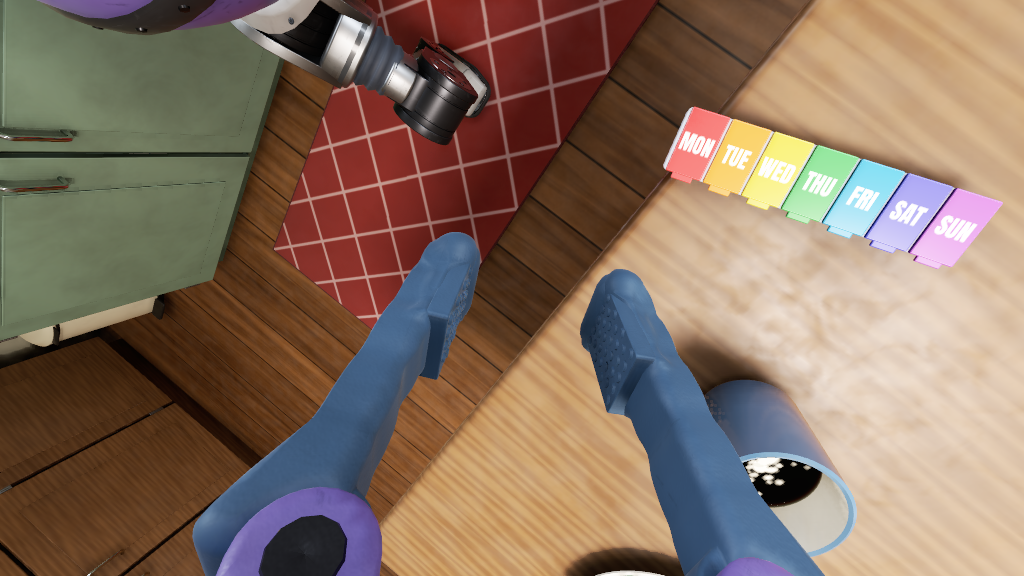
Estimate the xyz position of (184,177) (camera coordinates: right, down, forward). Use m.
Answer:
(-0.884, -0.298, 1.098)

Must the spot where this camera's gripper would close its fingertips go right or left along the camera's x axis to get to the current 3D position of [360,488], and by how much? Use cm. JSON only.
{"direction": "left", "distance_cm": 3.2}

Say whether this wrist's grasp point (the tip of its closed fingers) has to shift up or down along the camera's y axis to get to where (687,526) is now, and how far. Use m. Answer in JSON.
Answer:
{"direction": "down", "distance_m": 0.044}

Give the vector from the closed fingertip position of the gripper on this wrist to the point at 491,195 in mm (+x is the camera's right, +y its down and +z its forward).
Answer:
(-64, -260, 1000)

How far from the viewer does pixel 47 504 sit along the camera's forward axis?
131.7cm

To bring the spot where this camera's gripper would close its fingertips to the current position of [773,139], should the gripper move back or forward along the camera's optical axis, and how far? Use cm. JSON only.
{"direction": "forward", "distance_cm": 12.1}

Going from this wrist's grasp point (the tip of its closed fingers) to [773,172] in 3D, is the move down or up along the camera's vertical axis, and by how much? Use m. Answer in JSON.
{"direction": "up", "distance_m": 0.076}

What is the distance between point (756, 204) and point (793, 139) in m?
0.043

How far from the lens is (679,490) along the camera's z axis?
0.269 feet

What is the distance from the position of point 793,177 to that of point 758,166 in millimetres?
22

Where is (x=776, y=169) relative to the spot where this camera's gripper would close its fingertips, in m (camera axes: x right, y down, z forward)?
(0.163, -0.077, 0.126)

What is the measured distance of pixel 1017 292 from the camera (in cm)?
26.2

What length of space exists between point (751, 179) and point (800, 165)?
28 mm

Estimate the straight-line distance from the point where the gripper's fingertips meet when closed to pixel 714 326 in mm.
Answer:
249

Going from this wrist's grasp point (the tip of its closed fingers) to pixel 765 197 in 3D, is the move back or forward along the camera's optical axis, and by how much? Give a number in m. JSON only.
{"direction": "forward", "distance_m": 0.132}

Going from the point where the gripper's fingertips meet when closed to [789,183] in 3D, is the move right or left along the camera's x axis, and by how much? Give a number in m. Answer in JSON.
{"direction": "right", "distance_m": 0.172}

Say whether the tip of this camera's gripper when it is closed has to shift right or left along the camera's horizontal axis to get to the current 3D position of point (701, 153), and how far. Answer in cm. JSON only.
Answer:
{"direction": "right", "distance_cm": 12.0}

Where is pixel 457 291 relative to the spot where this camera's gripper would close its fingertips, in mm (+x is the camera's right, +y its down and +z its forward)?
(-21, 0, -29)

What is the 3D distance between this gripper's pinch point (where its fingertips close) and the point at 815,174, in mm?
231

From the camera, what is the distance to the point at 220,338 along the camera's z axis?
1.690 m
